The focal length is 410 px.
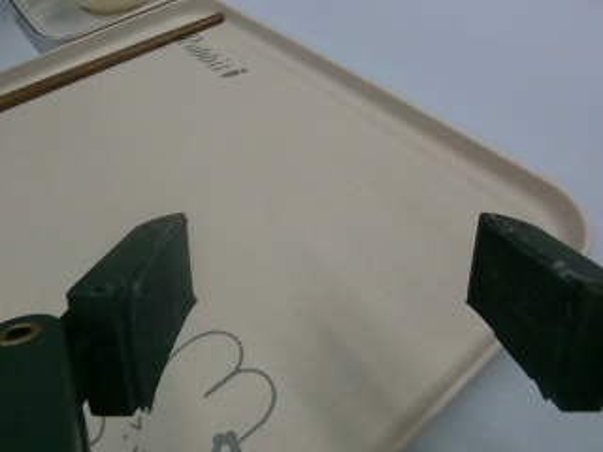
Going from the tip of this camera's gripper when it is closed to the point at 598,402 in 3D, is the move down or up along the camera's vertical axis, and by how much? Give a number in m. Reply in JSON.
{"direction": "down", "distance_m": 0.025}

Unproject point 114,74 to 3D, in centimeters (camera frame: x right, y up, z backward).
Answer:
(-14.8, 12.0, -32.4)

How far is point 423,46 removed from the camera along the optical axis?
31.3 centimetres

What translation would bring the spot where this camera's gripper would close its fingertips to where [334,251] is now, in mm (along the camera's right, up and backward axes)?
(5, -6, -85)

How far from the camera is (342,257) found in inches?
7.66

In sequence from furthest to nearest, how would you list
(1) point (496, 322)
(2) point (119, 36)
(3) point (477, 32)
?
1. (2) point (119, 36)
2. (3) point (477, 32)
3. (1) point (496, 322)

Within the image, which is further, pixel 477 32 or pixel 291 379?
pixel 477 32

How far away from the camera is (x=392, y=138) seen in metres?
0.243

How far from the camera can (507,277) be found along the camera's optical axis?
0.282 ft

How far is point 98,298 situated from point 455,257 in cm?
16.0

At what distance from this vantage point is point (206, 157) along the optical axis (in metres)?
0.251

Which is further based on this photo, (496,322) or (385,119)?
(385,119)

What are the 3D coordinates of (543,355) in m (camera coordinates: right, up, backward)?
(0.045, -0.024, -0.076)

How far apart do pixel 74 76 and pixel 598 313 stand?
36.4 centimetres

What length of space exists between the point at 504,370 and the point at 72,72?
0.356 metres

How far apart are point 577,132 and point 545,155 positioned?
0.030m

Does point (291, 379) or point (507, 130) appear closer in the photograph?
point (291, 379)

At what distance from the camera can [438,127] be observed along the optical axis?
0.234 m

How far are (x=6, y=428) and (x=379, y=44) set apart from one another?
0.334 meters

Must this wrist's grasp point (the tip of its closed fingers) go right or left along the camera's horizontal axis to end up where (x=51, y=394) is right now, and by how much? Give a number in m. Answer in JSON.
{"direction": "left", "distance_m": 0.043}

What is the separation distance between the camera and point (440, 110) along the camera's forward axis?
26.1 cm

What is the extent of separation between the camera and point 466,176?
219mm

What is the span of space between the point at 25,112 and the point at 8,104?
17 mm

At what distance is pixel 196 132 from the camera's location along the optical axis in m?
0.267

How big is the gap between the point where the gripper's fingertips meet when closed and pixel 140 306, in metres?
0.057

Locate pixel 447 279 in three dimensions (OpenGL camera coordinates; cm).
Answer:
(6.5, -2.4, -18.1)

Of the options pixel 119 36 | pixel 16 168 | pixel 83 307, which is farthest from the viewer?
pixel 119 36
